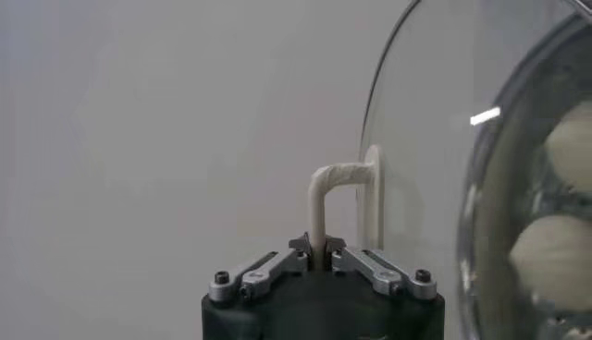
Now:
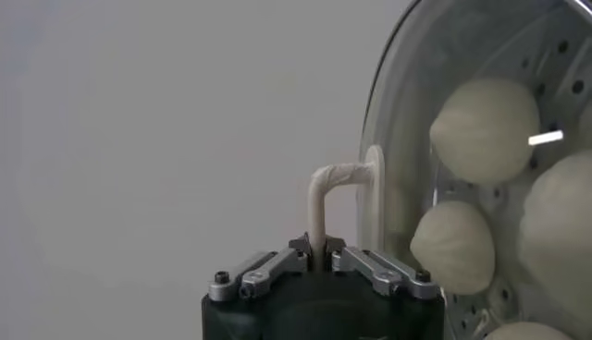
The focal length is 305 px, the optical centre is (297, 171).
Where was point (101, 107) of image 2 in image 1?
[208, 112]
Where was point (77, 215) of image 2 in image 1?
[177, 201]
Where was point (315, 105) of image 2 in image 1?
[396, 129]
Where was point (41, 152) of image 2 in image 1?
[157, 145]
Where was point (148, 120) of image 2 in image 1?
[245, 127]
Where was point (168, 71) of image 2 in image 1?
[266, 87]
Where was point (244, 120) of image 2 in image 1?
[328, 136]
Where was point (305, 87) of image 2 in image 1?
[388, 111]
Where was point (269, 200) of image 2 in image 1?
[345, 211]
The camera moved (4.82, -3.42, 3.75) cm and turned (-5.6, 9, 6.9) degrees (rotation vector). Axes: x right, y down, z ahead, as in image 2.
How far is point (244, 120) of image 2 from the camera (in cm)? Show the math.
Match in image 1: (328, 136)
Lens distortion: small
Corrected for the turn = (328, 136) rotated by (5.6, -9, -6.9) degrees = (274, 105)
Disparity in x = 274 − 244 = 30 px
Pixels from centre = 274 − 297 = -23 px
Depth = (focal length × move right − pixels from centre × move ahead) / disparity = (305 × 4.82 − (-23) × 3.75) / 30 = (1470.1 − (-86.25)) / 30 = 1556.35 / 30 = 51.9 cm
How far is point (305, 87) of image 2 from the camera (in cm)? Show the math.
Match in image 1: (388, 111)
Lens distortion: small
Corrected for the turn = (388, 111) rotated by (5.6, -9, -6.9) degrees = (330, 74)
Disparity in x = 330 − 305 = 25 px
Pixels from centre = 330 − 297 = 33 px
Depth = (focal length × move right − pixels from centre × move ahead) / disparity = (305 × 4.82 − 33 × 3.75) / 25 = (1470.1 − 123.75) / 25 = 1346.35 / 25 = 53.9 cm
